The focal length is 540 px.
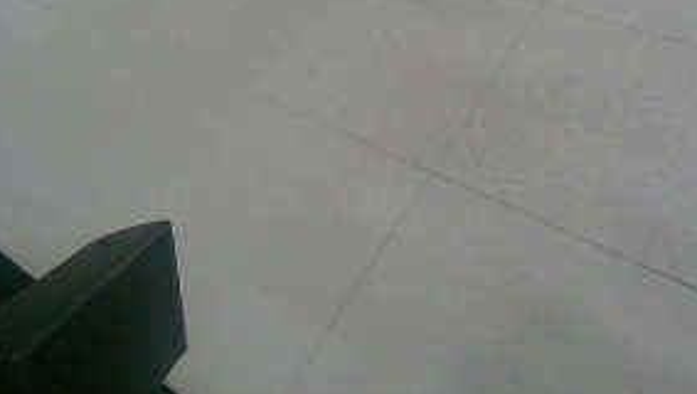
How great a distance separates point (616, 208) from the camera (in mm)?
171

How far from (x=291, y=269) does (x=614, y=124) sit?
12.7 cm

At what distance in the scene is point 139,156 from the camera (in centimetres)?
23.8

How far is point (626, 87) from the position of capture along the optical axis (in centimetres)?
19.2

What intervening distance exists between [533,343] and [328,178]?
3.75 inches

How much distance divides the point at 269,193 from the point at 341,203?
0.03 metres

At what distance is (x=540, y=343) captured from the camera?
158mm

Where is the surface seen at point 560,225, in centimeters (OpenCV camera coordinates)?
(7.1, 1.0, 17.4)

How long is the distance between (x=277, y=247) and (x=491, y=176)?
0.269 feet

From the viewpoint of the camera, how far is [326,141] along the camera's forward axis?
216mm

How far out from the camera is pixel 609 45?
0.663 feet

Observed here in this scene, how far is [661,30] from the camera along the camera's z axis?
0.20 m

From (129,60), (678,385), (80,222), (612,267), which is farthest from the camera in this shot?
(129,60)

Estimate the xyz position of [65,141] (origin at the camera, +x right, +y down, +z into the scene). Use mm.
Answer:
(-127, -25, 254)

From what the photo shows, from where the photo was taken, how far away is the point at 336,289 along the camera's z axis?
18.5 centimetres

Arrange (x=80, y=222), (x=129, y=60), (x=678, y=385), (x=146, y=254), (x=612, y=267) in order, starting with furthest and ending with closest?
(x=129, y=60) > (x=80, y=222) > (x=612, y=267) > (x=678, y=385) > (x=146, y=254)

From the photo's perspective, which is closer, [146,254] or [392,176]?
[146,254]

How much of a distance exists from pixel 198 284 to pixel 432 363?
9.0cm

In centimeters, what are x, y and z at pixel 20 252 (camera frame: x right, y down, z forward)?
(-13.3, 2.3, 22.9)

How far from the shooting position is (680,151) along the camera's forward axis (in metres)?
0.17

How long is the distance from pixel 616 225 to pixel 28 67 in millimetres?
287

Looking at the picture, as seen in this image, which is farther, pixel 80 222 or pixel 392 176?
pixel 80 222

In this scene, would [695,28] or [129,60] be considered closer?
[695,28]
